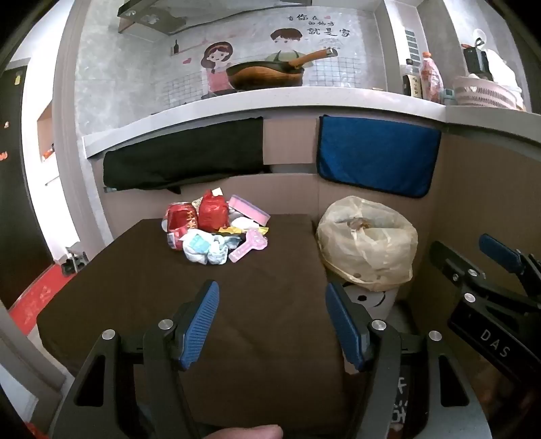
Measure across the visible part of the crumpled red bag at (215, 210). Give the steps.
Physical size ≈ 6.9 cm
Opposite edges: (198, 211), (229, 210)
Size in pixels = √((229 - 198)² + (211 - 210)²) = 31 px
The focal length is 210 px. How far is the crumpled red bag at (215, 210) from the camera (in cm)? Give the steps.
Distance from the camera = focal length × physical size / size in pixels = 210 × 6.9 / 31 = 46.7 cm
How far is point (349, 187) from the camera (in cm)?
55.2
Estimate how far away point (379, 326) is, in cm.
7.1
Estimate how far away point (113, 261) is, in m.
0.402
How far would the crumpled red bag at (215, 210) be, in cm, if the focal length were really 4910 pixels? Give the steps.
Distance from the camera = focal length × physical size / size in pixels = 4910 × 6.9 / 31 = 1092.9 cm
